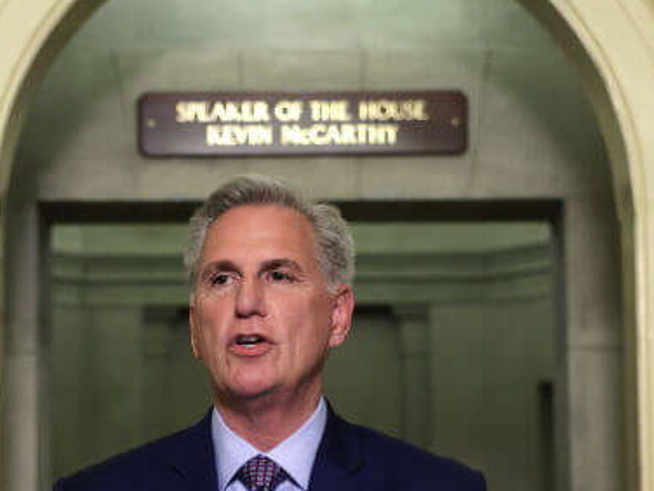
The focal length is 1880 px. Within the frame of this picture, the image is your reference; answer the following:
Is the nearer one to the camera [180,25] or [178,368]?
[180,25]

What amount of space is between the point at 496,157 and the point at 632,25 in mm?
1655

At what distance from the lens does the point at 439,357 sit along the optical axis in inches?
420

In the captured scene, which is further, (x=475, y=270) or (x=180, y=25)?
(x=475, y=270)

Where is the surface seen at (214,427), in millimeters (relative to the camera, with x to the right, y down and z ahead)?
(-171, 276, 2850)

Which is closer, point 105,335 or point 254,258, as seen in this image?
point 254,258

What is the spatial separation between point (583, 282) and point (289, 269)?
4375 mm

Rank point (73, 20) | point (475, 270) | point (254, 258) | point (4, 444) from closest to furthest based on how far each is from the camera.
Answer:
point (254, 258)
point (73, 20)
point (4, 444)
point (475, 270)

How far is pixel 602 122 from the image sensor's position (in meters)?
5.65

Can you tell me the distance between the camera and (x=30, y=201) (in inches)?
274

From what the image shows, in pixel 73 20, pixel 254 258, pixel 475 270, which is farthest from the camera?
pixel 475 270

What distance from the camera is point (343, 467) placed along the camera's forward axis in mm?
2776

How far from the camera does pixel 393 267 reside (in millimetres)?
10688

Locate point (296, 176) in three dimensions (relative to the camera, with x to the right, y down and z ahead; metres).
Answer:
(-0.12, -0.26, 7.19)

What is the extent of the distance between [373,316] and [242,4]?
154 inches

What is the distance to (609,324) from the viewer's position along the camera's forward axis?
705 cm

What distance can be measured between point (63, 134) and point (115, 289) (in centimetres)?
368

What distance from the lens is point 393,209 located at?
287 inches

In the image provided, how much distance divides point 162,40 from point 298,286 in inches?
177

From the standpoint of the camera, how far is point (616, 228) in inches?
278

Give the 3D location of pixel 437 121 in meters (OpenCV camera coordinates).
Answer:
(0.41, -0.46, 7.11)

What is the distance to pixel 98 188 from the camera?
6.99m

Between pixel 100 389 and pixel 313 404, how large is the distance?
793cm
